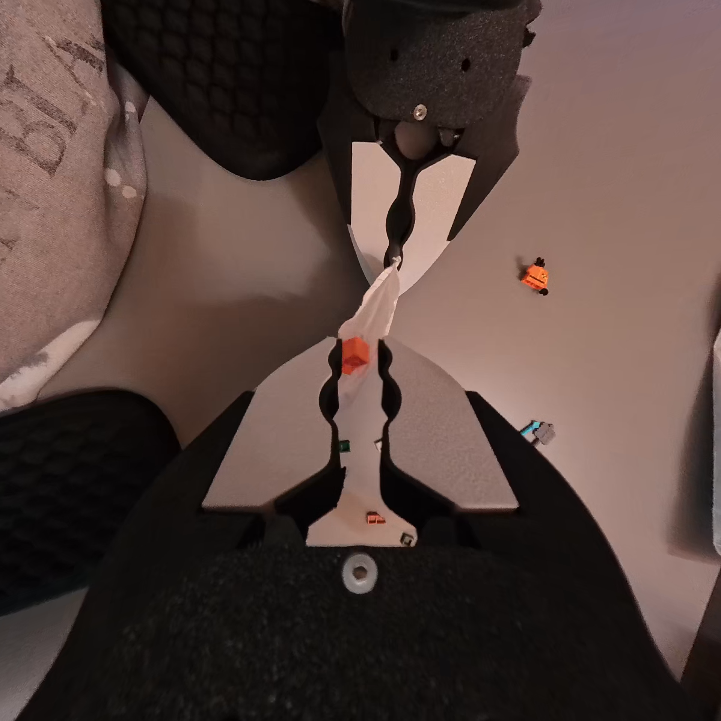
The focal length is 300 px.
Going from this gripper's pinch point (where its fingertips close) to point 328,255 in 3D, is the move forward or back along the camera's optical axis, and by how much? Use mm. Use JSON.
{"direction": "forward", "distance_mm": 82}

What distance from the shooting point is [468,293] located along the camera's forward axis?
235mm

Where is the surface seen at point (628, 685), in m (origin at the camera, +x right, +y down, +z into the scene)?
(0.035, 0.042, 0.039)

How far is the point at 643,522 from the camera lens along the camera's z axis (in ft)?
0.831

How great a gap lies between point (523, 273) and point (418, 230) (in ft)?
0.383

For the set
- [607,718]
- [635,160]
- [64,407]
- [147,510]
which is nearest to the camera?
[607,718]

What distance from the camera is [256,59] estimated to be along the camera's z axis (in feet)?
0.652

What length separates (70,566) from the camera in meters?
0.199

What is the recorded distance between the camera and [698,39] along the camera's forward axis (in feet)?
0.791

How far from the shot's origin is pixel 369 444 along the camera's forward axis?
234 mm

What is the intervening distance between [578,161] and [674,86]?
101 mm

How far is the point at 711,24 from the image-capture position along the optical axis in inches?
9.51

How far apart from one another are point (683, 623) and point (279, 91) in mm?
525

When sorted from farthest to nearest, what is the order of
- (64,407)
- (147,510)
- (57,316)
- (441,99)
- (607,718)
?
(64,407) → (57,316) → (441,99) → (147,510) → (607,718)

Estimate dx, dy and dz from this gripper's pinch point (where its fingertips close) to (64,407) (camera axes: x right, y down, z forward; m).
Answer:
(-0.195, 0.039, 0.055)

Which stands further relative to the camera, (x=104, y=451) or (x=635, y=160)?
(x=635, y=160)

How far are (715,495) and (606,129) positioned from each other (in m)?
0.304

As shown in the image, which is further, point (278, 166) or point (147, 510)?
point (278, 166)

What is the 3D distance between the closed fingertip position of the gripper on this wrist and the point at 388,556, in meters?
0.102

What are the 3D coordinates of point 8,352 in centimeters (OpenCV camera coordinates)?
(-19.9, -0.5, 17.1)

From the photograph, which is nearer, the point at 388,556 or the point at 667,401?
the point at 388,556

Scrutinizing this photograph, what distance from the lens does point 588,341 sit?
0.802 ft

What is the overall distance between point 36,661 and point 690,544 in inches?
20.45

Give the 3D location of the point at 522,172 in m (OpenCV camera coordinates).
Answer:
(0.126, -0.146, 0.235)

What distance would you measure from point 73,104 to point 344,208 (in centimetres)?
15.0

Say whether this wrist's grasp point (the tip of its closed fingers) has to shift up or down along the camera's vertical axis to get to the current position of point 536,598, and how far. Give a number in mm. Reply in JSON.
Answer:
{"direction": "down", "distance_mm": 45}

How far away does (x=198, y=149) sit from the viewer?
0.216 meters
